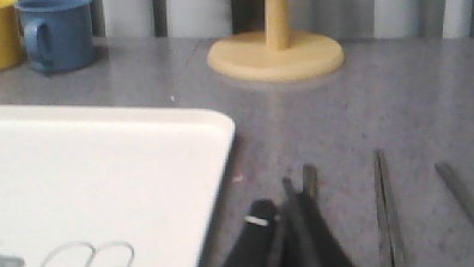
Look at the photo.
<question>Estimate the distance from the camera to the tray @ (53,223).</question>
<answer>353 mm.</answer>
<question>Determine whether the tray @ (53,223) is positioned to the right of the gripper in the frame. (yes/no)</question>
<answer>No.</answer>
